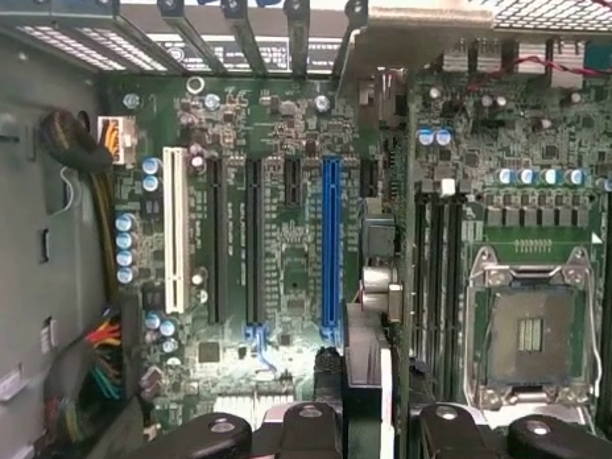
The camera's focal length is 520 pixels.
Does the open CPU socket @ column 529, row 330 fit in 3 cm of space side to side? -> nope
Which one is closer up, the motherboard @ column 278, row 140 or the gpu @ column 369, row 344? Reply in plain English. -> Checking the motherboard @ column 278, row 140 against the gpu @ column 369, row 344, the one with less depth is the gpu.
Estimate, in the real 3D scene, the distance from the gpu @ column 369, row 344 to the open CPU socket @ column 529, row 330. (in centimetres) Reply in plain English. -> A string stretched from the gpu @ column 369, row 344 to the open CPU socket @ column 529, row 330 would measure 19.4 cm.
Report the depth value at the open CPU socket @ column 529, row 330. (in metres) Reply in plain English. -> From where the picture was taken, the open CPU socket @ column 529, row 330 is about 0.299 m away.
